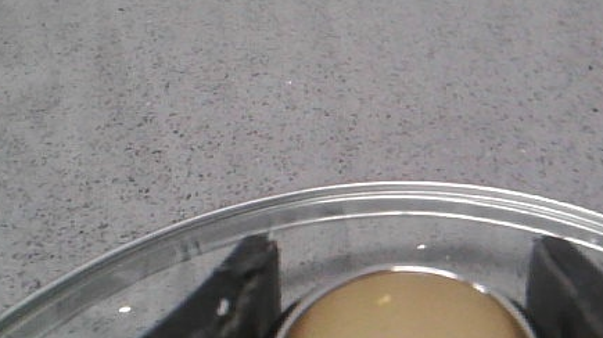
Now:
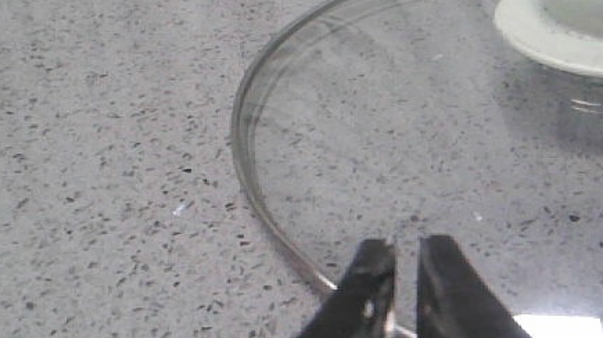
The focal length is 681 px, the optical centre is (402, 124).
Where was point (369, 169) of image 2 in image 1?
out of view
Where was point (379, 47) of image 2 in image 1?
out of view
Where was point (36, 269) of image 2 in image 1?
out of view
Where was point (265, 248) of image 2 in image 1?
out of view
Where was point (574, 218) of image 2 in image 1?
out of view
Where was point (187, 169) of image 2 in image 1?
out of view
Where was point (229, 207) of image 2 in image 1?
out of view
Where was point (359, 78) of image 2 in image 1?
out of view
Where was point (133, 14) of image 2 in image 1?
out of view
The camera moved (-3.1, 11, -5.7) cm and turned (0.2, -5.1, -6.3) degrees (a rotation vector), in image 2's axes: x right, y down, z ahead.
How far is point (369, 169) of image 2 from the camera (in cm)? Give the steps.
Match in image 1: out of view, so can't triangulate
Depth by eye ~ 21.6 cm
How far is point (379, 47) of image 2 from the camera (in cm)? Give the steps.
Match in image 1: out of view, so can't triangulate
Depth by eye ~ 28.5 cm
